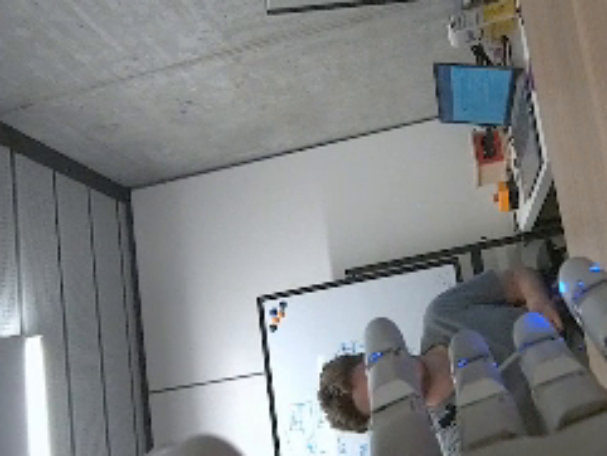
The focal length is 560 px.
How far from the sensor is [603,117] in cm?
34.6

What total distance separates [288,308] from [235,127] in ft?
2.34

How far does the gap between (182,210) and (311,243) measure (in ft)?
2.01

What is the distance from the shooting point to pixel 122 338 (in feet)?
7.85

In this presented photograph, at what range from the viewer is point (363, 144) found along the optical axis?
253.8cm

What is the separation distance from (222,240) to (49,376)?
0.87m

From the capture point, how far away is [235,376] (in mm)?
2371

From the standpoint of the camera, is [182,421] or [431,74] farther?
[182,421]

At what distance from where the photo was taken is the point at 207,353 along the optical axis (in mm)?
2427

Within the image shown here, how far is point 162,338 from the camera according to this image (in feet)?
8.18

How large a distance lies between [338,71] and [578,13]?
170.6 cm

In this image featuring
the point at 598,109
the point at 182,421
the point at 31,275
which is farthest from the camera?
the point at 182,421

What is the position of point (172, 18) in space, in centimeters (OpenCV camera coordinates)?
(-34.9, -52.1, 168.5)

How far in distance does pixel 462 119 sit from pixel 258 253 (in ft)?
3.76

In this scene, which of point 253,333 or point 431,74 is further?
point 253,333

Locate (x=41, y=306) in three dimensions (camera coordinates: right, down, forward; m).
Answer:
(-0.888, 0.261, 2.034)

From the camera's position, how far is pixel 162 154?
245.0cm

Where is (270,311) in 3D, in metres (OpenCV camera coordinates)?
(-0.113, 0.296, 2.113)

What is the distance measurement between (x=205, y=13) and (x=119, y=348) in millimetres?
1307

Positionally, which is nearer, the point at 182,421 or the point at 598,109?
the point at 598,109

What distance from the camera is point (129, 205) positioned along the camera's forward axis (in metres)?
2.66

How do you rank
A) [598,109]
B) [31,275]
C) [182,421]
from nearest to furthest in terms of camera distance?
1. [598,109]
2. [31,275]
3. [182,421]

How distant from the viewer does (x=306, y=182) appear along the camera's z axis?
255.0cm
